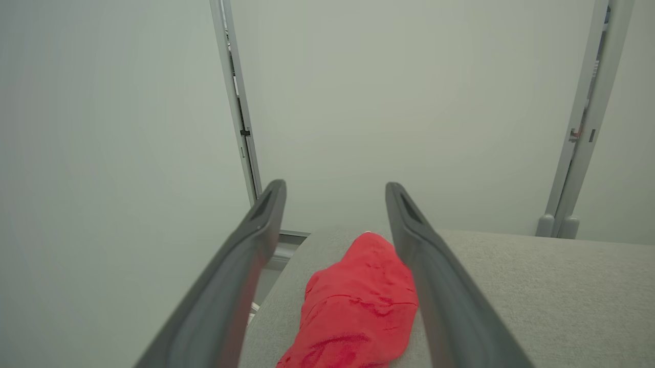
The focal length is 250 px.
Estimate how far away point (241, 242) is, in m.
0.074
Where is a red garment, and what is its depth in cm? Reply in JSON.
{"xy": [360, 305], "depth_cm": 29.0}
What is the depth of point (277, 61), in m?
0.780
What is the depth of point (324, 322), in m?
0.262
